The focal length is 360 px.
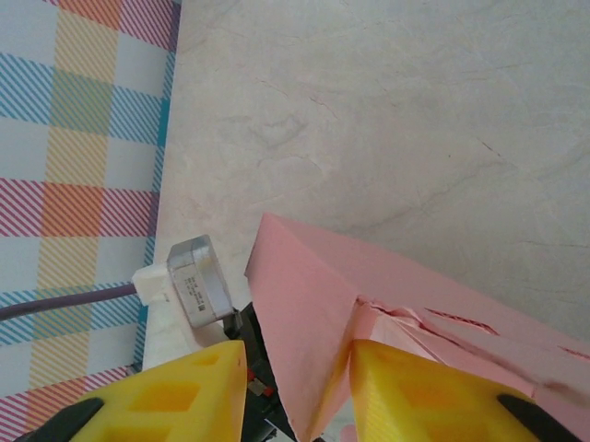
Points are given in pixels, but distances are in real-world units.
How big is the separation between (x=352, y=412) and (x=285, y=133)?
0.994ft

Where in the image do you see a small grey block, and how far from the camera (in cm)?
(198, 281), 18.8 cm

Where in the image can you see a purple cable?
[64, 302]

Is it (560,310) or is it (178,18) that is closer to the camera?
(560,310)

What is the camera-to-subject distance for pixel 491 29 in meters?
0.271

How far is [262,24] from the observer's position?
456 millimetres

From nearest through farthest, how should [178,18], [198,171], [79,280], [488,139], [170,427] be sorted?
[170,427] < [488,139] < [198,171] < [79,280] < [178,18]

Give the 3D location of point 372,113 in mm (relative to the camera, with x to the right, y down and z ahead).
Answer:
(77, -102, 341)

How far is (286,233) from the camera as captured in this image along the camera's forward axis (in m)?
0.170

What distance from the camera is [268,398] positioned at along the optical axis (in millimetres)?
187

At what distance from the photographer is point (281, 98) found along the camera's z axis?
0.427 meters

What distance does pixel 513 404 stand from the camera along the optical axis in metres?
0.061

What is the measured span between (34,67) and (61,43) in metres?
0.055

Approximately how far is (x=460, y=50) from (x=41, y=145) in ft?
1.908

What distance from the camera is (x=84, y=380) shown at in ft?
2.161

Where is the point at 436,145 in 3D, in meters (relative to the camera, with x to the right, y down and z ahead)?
(0.120, -0.064, 0.298)

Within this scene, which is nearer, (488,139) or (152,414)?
(152,414)

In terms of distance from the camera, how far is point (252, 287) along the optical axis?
0.639ft

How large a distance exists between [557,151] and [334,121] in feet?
0.644
